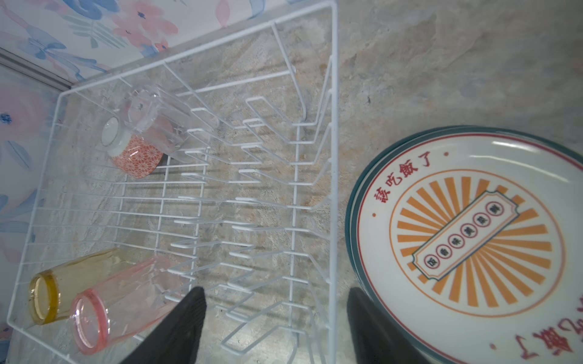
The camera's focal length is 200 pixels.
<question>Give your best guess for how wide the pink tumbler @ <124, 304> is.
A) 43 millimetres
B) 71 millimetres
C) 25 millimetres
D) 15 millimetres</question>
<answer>B) 71 millimetres</answer>
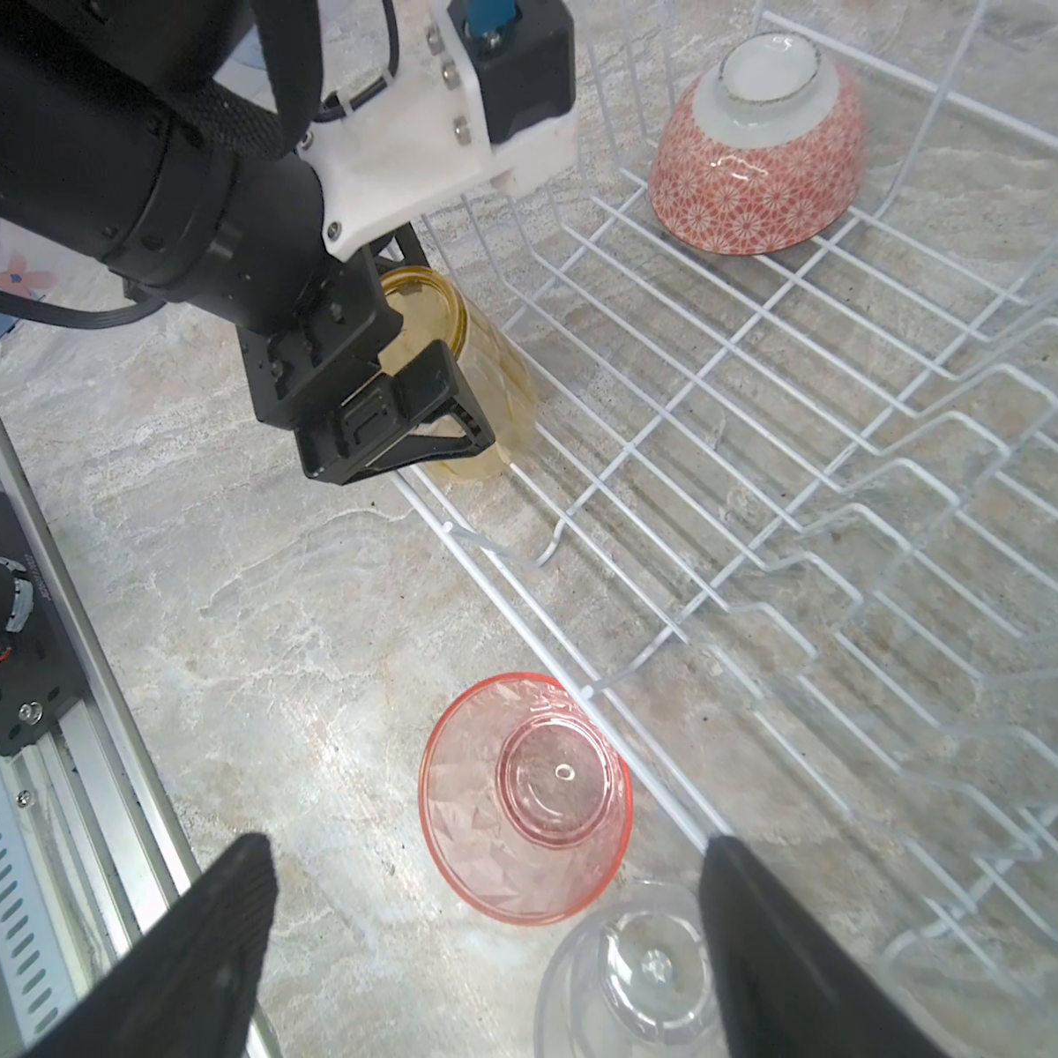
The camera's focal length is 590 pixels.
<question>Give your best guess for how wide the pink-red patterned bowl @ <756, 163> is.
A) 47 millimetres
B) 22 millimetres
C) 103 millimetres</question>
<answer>C) 103 millimetres</answer>
